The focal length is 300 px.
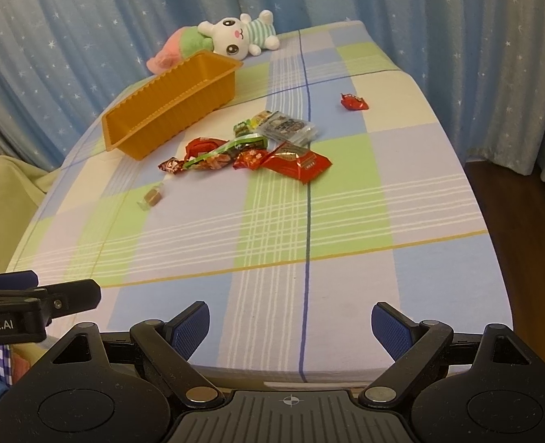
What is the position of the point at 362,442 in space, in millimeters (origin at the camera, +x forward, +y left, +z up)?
(41, -15, -38)

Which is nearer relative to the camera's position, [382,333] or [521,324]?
[382,333]

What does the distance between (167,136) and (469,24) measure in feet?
3.117

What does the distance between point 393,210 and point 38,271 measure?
554 millimetres

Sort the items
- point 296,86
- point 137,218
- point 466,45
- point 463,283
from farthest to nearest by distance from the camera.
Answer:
point 466,45, point 296,86, point 137,218, point 463,283

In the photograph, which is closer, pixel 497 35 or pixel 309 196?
pixel 309 196

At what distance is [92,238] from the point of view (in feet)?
1.343

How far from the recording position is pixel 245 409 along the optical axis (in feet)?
0.169

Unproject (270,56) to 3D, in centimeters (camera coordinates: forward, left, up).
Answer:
(64.7, 1.1, 39.0)

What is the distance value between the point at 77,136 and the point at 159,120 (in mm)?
1071

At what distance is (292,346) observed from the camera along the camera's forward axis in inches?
8.80

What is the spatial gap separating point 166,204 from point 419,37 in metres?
0.952

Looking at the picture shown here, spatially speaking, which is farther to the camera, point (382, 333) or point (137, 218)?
point (137, 218)

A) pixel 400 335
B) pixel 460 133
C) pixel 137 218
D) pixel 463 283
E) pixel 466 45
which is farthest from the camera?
pixel 460 133

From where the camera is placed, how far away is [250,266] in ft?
0.940

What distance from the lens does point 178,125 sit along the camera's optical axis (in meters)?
0.502

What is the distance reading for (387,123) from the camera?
1.188 feet

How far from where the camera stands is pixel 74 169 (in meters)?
0.614

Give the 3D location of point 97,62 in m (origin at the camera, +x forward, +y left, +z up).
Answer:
(0.896, 0.663, 0.597)

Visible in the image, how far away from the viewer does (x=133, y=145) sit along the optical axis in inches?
18.56

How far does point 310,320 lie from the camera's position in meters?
0.233

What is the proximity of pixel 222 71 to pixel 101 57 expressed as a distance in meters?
0.702

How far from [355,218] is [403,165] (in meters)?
0.090
